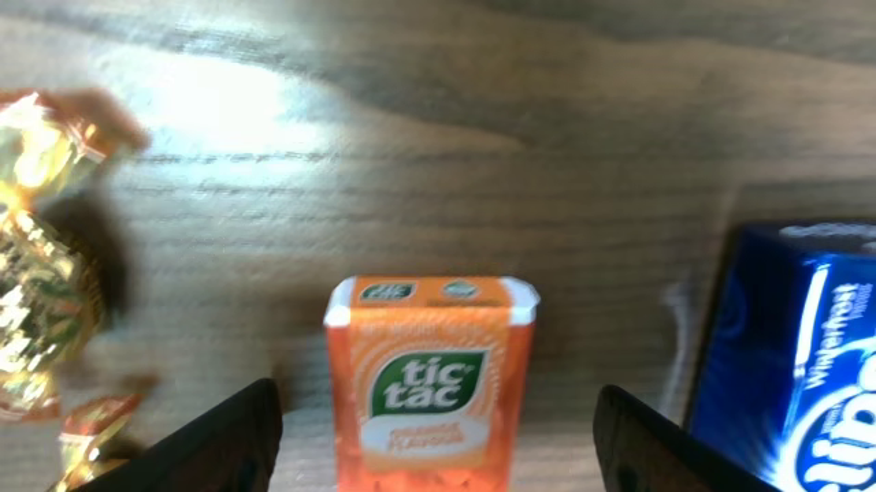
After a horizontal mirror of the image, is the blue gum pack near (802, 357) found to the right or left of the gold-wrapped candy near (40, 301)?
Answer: left
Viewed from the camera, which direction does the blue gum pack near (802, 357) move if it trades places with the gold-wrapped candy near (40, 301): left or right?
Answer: left
